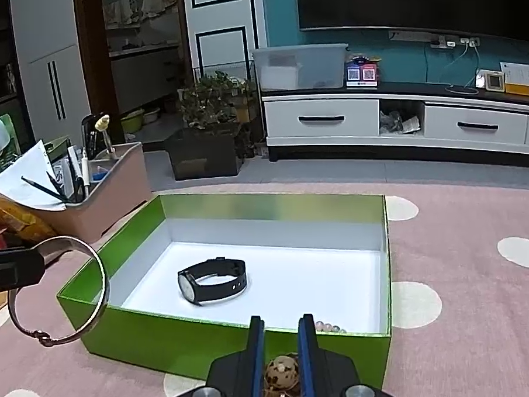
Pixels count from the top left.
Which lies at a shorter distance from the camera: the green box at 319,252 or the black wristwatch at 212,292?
The black wristwatch.

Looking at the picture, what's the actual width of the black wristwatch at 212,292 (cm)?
7.3 centimeters.

